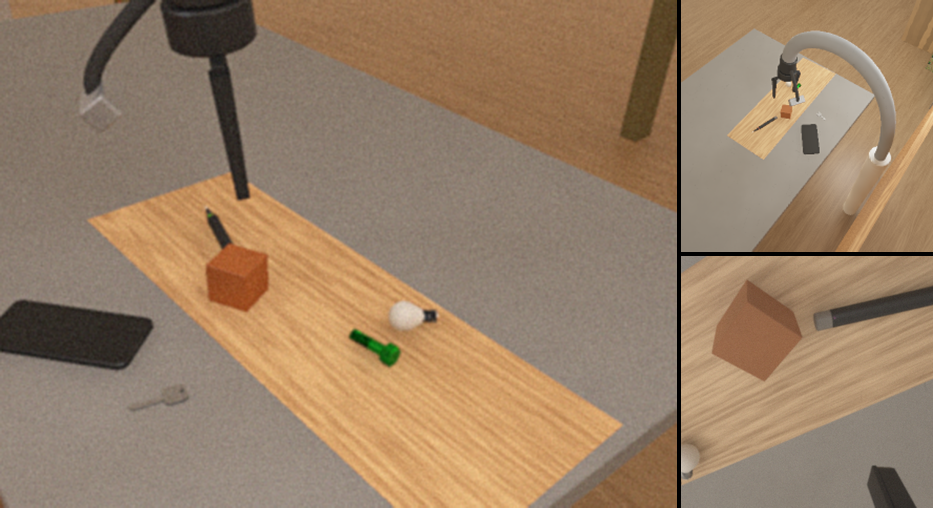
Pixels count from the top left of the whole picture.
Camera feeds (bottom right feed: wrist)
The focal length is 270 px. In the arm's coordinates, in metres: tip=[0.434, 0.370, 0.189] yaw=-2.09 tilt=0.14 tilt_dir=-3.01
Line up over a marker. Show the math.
Marker: at (876, 308)
Going straight down, the gripper lands at: (762, 355)
Offset right in the image ≈ 0.089 m
Offset up in the image ≈ 0.018 m
Image right, in the arm's axes = (cos(yaw), sin(yaw)) = (cos(-2.09), sin(-2.09)) = (-0.496, -0.868)
Image up, in the arm's axes = (-sin(yaw), cos(yaw)) = (0.868, -0.496)
Move = offset right · image right + offset up · image up = 0.089 · (-0.496, -0.868) + 0.018 · (0.868, -0.496) = (-0.029, -0.086) m
New position = tip + move = (0.434, 0.370) + (-0.029, -0.086) = (0.405, 0.284) m
Length of the move = √((-0.029)² + (-0.086)²) = 0.091 m
Lined up to begin with (within 0.02 m)? 0.091 ≥ 0.02, so no
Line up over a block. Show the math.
Block: at (756, 332)
Going straight down, the gripper lands at: (762, 355)
Offset right in the image ≈ -0.005 m
Offset up in the image ≈ 0.018 m
Image right, in the arm's axes = (cos(yaw), sin(yaw)) = (cos(-2.09), sin(-2.09)) = (-0.496, -0.868)
Image up, in the arm's axes = (-sin(yaw), cos(yaw)) = (0.868, -0.496)
Move = offset right · image right + offset up · image up = -0.005 · (-0.496, -0.868) + 0.018 · (0.868, -0.496) = (0.018, -0.005) m
New position = tip + move = (0.434, 0.370) + (0.018, -0.005) = (0.452, 0.365) m
Length of the move = √(0.018² + (-0.005)²) = 0.019 m
Lined up to begin with (within 0.02 m)? 0.019 < 0.02, so yes
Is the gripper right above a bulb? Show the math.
Bulb: at (686, 459)
Going straight down, the gripper lands at: (762, 355)
Offset right in the image ≈ -0.081 m
Offset up in the image ≈ -0.132 m
Image right, in the arm's axes = (cos(yaw), sin(yaw)) = (cos(-2.09), sin(-2.09)) = (-0.496, -0.868)
Image up, in the arm's axes = (-sin(yaw), cos(yaw)) = (0.868, -0.496)
Move = offset right · image right + offset up · image up = -0.081 · (-0.496, -0.868) + (-0.132) · (0.868, -0.496) = (-0.074, 0.136) m
New position = tip + move = (0.434, 0.370) + (-0.074, 0.136) = (0.360, 0.506) m
Length of the move = √((-0.074)² + 0.136²) = 0.155 m
Lined up (within 0.02 m)? 0.155 ≥ 0.02, so no
